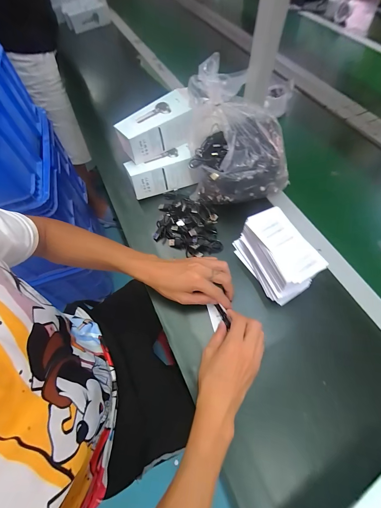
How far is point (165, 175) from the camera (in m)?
0.479
